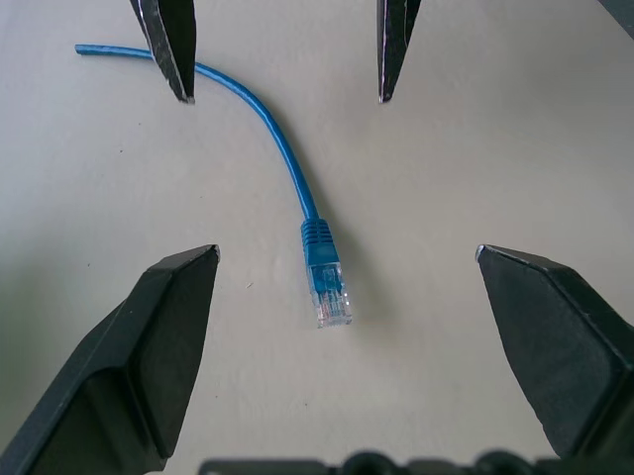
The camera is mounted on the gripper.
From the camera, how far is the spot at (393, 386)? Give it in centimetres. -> 12.3 cm
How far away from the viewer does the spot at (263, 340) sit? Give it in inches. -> 5.4 in
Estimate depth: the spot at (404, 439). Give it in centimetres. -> 11.5 cm
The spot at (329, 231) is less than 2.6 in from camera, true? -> no
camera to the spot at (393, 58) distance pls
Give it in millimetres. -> 123 mm
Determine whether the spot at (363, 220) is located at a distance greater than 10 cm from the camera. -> yes
